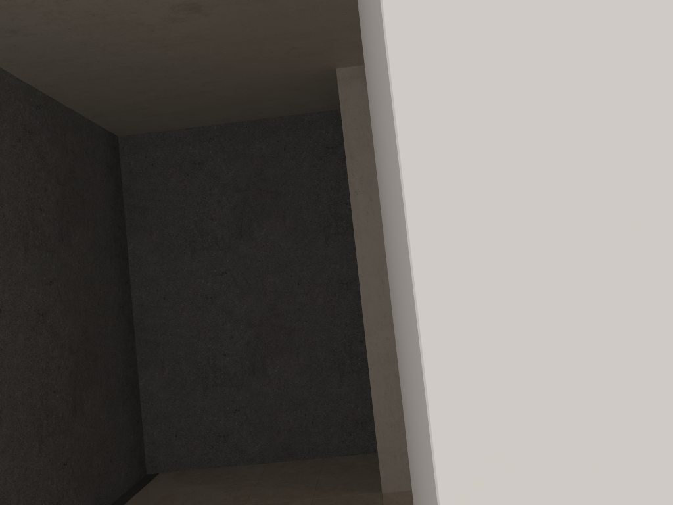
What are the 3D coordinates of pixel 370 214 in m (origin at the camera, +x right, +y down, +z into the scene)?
(0.20, -0.22, 3.43)

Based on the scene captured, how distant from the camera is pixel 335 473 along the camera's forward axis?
3.78m

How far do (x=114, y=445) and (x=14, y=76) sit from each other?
90.7 inches

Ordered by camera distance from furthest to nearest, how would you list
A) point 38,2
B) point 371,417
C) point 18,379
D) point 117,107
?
point 371,417, point 117,107, point 18,379, point 38,2

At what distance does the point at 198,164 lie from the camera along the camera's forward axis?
14.2 ft

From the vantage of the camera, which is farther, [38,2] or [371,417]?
[371,417]

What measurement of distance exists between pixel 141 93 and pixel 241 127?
2.99ft

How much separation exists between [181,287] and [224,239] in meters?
0.48

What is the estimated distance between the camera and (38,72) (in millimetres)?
3093

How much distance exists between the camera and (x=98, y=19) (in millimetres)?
2608

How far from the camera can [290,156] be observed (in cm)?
430

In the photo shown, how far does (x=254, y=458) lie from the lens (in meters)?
4.19

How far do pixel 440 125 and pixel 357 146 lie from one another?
3.07 metres

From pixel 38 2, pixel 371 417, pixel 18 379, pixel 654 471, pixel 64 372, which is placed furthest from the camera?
pixel 371 417

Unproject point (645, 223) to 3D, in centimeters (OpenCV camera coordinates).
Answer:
(23, -2, 43)

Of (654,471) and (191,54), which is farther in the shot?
(191,54)

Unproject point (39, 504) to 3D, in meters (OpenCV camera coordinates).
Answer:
(-1.49, 1.26, 2.91)

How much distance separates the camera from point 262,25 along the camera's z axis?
2.84m

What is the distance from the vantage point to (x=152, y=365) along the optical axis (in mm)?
4271

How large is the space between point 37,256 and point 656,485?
3.29 metres

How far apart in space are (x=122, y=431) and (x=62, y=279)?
46.8 inches

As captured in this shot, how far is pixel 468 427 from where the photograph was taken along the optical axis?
428 mm

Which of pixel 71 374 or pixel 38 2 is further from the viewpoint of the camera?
pixel 71 374
